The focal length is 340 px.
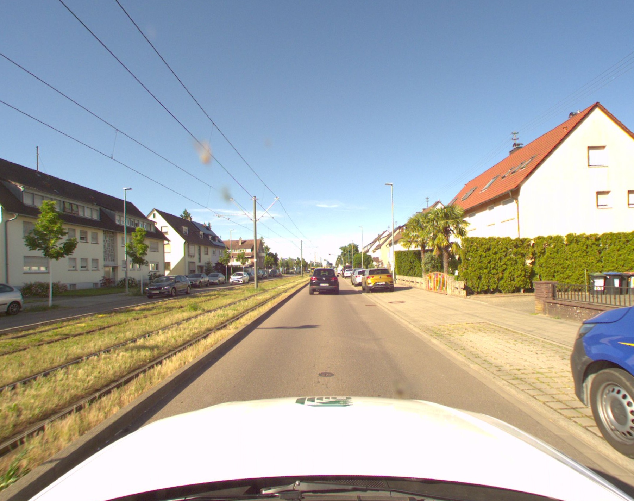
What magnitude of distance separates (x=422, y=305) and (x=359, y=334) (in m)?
6.26

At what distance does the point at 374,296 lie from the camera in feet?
59.7

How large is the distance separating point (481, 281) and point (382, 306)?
4.91m

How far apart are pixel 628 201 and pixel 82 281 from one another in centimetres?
4250

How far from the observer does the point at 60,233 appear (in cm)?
1700

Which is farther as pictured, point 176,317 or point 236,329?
point 176,317

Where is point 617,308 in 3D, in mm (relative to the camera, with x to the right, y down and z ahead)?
(2495, 477, 2795)

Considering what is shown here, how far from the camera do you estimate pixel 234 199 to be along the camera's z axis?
2651 centimetres

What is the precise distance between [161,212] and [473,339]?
5877cm

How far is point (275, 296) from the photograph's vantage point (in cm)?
1896

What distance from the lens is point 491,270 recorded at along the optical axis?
49.8 feet

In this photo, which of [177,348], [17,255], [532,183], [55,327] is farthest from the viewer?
[17,255]

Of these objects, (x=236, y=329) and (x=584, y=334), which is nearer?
(x=584, y=334)

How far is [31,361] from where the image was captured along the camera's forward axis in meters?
5.91

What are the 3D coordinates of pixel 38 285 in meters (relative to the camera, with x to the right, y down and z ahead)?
(-20.28, 2.56, 24.95)

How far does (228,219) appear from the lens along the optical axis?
87.5 ft

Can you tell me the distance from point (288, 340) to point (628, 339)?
578cm

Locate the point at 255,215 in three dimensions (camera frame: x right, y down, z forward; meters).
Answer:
(-4.73, -2.57, 26.43)

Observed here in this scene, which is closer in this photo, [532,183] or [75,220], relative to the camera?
[532,183]

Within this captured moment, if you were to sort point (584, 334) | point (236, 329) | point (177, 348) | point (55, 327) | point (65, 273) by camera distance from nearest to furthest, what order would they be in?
point (584, 334), point (177, 348), point (236, 329), point (55, 327), point (65, 273)

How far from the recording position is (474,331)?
7725 mm

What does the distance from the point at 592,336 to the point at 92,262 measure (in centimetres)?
3938

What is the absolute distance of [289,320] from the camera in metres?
10.3
